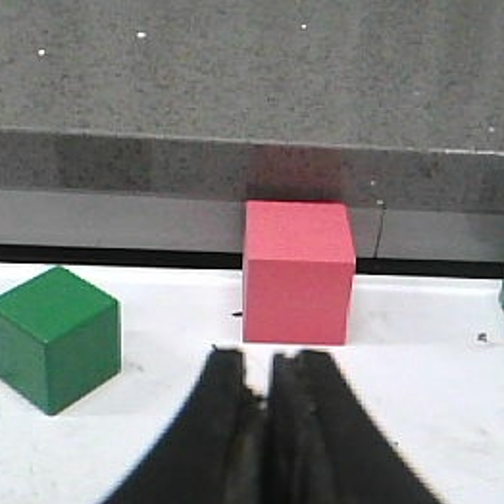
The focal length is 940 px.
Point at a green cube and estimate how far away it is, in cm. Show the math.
Pixel: (54, 327)
Edges: (27, 281), (86, 393)
Span in pixels = sqrt((86 - 27)^2 + (393 - 281)^2) = 127 px
Real span ≈ 6.6 cm
Distance = focal length * real span / span in pixels = 940 * 6.6 / 127 = 48.9 cm
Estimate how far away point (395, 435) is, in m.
0.487
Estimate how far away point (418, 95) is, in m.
0.620
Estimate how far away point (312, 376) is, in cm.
11.4
